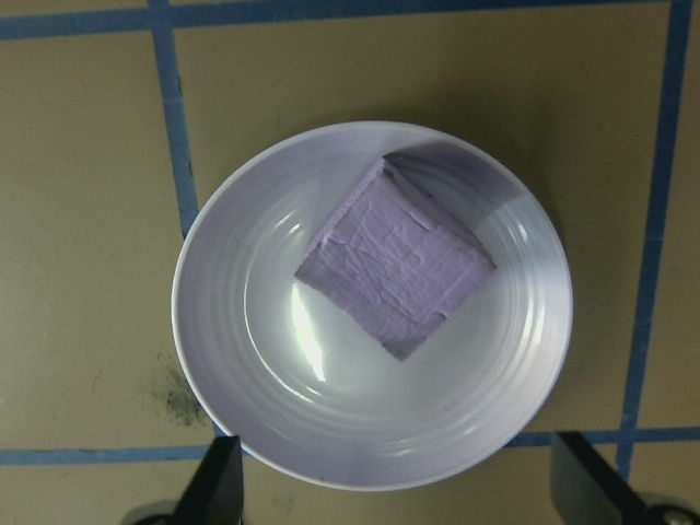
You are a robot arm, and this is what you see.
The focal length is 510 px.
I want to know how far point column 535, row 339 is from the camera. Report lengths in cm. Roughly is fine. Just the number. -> 26
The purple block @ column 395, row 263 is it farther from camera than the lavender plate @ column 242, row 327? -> nope
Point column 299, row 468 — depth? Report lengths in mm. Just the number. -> 279
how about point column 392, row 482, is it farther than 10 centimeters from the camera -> yep
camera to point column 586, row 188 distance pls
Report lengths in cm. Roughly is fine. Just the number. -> 26
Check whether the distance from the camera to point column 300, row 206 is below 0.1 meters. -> nope
